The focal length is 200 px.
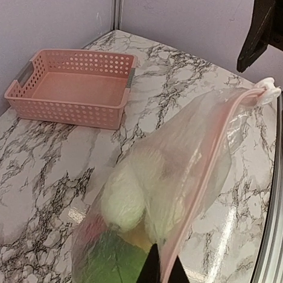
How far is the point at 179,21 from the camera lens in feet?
2.152

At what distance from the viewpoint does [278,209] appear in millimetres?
374

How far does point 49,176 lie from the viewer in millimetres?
389

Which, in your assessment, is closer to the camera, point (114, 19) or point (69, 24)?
point (69, 24)

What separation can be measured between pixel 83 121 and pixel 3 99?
26.2 centimetres

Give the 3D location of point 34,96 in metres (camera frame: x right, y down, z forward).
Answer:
(-0.301, -0.126, 0.510)

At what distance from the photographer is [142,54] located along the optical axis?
66.5 cm

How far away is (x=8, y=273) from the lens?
268mm

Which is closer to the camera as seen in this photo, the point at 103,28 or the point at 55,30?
the point at 55,30

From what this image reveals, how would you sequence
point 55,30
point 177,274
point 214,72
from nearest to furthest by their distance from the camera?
point 177,274, point 55,30, point 214,72

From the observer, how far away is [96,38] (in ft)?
2.361

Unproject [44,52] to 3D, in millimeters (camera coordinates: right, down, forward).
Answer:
(-288, -258, 513)

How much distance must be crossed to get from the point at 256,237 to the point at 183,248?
0.161 m

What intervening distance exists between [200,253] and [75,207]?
0.247 metres

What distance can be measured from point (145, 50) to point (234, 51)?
320 millimetres

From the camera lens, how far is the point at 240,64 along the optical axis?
0.441ft

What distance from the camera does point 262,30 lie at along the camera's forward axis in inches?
4.83
